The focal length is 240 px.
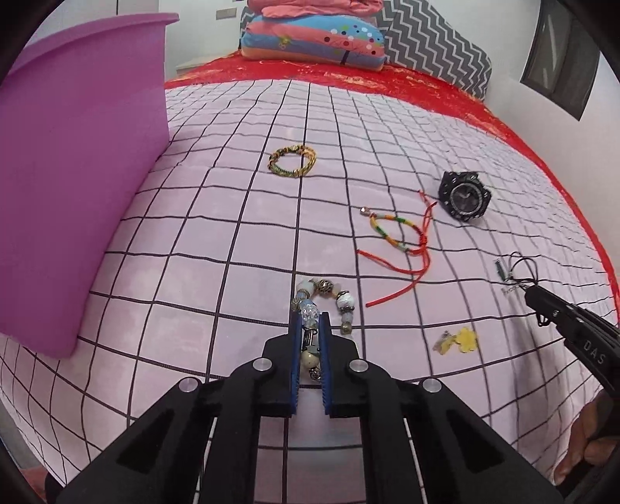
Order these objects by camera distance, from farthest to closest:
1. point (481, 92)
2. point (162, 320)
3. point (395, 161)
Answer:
point (481, 92) > point (395, 161) > point (162, 320)

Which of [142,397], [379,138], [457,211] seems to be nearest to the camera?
[142,397]

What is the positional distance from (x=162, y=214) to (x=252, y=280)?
0.11 metres

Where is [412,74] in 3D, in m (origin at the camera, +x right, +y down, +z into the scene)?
(0.637, -1.156, 1.047)

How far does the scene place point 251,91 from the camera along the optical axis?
0.40 m

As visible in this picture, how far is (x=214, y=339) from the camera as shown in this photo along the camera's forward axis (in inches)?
5.13

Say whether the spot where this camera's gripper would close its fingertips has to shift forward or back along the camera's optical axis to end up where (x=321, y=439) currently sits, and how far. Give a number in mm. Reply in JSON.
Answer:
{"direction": "back", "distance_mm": 25}

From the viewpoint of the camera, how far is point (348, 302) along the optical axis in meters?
0.15

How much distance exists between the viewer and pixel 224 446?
0.04 m

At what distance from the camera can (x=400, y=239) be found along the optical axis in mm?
200

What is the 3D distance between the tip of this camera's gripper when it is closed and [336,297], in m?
0.04

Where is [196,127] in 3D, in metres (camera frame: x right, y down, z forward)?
(-0.166, -0.190, 0.277)

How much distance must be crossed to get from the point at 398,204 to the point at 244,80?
1.869ft

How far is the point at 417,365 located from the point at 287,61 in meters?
1.10

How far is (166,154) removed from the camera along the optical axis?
9.41 inches

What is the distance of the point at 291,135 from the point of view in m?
0.28

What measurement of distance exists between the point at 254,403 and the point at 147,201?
21.1 centimetres

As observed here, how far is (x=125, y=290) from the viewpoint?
13.4 centimetres

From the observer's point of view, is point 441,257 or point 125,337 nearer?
point 125,337

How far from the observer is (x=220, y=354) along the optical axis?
0.414 ft

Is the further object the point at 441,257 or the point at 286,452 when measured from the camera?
the point at 441,257

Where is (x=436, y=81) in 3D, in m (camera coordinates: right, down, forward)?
(0.822, -1.161, 1.068)

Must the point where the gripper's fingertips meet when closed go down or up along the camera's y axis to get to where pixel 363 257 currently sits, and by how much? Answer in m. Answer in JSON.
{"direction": "up", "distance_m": 0.036}

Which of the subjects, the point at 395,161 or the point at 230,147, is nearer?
the point at 230,147

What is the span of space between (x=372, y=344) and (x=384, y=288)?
0.147ft

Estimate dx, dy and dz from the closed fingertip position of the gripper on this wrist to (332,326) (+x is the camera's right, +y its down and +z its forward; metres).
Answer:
(0.014, 0.008, 0.017)

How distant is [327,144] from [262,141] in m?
0.08
